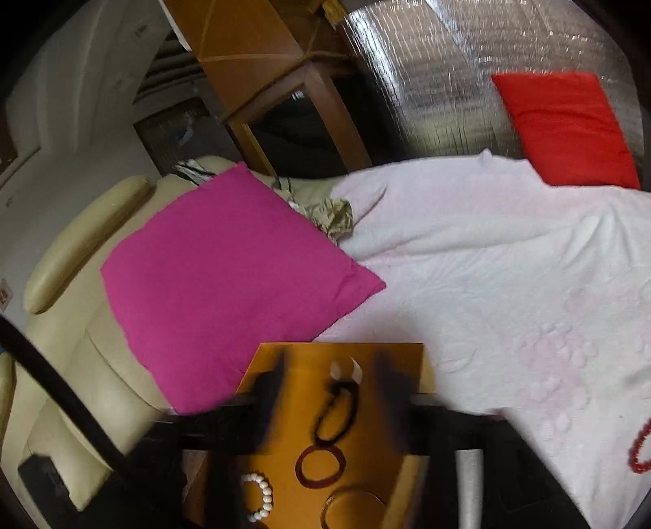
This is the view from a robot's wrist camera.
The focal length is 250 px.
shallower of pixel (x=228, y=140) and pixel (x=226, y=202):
Pixel (x=226, y=202)
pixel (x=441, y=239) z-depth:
37.6 cm
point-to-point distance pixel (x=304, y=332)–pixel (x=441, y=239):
26.1 cm
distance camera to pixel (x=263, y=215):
37.3 cm
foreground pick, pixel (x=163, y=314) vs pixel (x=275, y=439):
Pixel (x=275, y=439)
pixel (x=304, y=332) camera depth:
33.1 cm
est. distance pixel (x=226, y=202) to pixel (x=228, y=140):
404.7 cm
